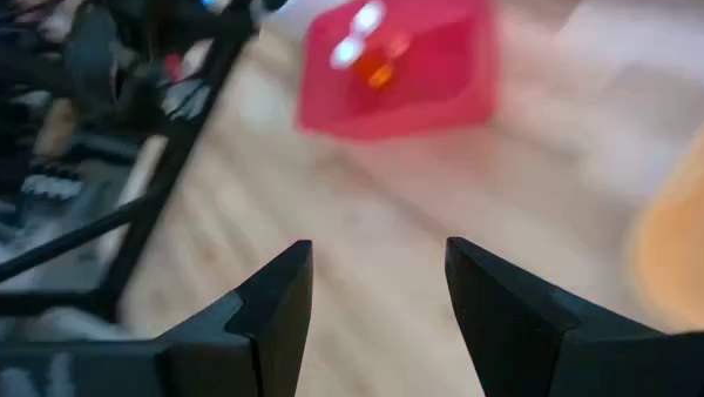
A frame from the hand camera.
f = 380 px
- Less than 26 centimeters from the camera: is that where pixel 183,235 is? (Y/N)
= N.
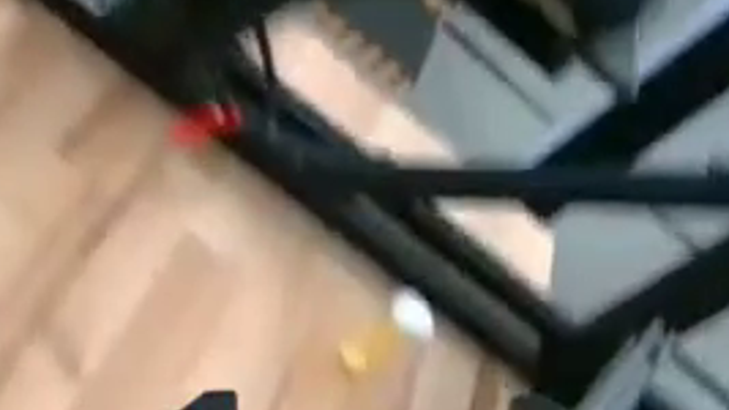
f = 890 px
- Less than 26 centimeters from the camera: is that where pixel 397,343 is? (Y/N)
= N.
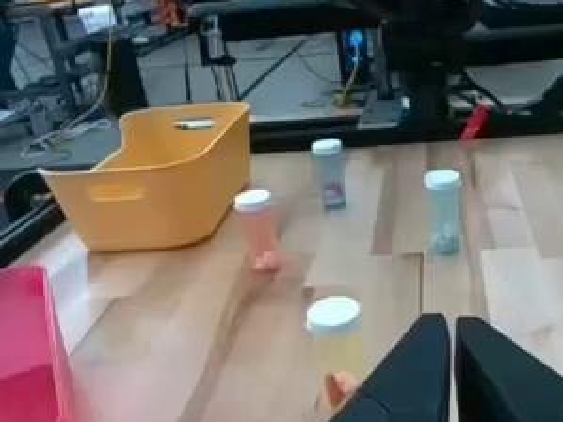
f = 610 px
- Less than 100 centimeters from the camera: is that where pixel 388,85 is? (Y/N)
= Y.
